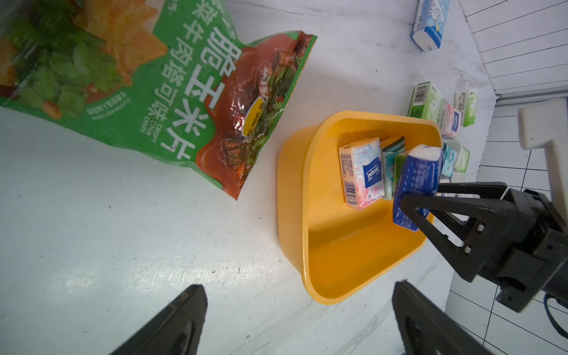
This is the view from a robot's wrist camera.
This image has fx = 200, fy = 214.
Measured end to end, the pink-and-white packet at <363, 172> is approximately 0.075 m.
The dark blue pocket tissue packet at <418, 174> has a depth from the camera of 0.194 m.
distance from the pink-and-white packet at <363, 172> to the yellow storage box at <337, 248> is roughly 0.098 m
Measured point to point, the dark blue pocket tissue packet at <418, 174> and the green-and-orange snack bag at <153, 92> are 0.218 m apart.
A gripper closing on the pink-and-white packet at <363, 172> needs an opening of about 0.051 m.
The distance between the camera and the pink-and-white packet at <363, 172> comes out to 0.235 m.
